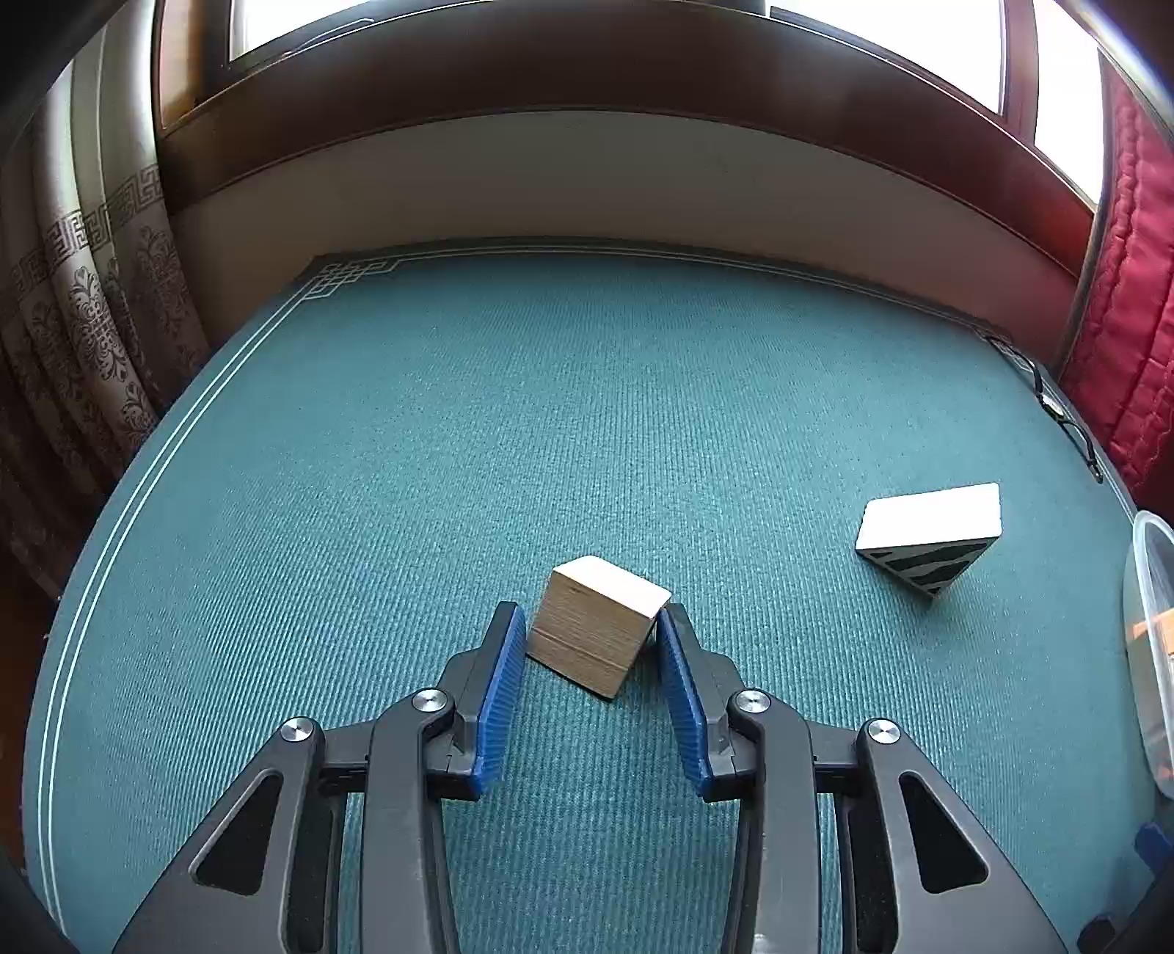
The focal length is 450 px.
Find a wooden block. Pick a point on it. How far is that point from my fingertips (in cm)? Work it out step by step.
Where the fingertips would meet: at (585, 613), depth ≈ 13.1 cm
Wooden block: at (596, 610), depth ≈ 11.5 cm
Ahead = object depth − fingertip depth = 11.5 − 13.1 = -1.6 cm
Right of the fingertips ≈ 0.3 cm
Down from the fingertips ≈ -0.5 cm
Straight-line distance = √(ahead² + right² + down²) = √((-1.6)² + 0.3² + (-0.5)²) = 1.7 cm
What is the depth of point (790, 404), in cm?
20.3
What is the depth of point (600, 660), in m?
0.12
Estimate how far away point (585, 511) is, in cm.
15.8
